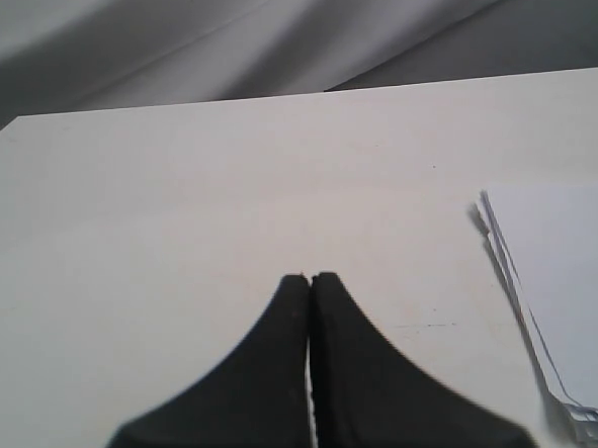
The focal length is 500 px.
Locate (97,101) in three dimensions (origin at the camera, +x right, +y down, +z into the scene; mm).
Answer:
(-359, -219, 889)

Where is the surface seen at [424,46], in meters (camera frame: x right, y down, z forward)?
(0.218, -0.309, 0.850)

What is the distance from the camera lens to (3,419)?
312 mm

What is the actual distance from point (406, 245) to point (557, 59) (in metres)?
0.699

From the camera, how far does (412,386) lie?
0.071 metres

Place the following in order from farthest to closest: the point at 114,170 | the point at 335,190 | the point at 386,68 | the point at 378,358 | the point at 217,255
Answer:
the point at 386,68
the point at 114,170
the point at 335,190
the point at 217,255
the point at 378,358

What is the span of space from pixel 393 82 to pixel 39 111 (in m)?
0.631

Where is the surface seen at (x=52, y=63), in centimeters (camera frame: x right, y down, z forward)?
(-41.3, -27.0, 83.5)

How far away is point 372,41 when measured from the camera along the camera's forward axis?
0.834 m

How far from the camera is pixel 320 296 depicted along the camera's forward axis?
103 millimetres

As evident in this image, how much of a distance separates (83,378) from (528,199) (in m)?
0.356

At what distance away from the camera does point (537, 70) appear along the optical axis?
0.898 metres

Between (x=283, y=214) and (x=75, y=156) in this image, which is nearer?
(x=283, y=214)

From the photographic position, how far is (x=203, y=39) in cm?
83.2

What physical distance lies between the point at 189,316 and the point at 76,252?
0.467ft

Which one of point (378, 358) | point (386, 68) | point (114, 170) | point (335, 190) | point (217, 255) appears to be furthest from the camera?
point (386, 68)

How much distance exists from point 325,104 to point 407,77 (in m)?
0.332

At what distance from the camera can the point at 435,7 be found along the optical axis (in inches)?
31.73

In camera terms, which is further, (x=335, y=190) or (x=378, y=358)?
(x=335, y=190)

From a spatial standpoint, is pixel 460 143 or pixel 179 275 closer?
pixel 179 275

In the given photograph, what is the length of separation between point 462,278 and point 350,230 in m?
0.100

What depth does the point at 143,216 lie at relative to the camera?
46.6cm

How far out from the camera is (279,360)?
0.258 feet
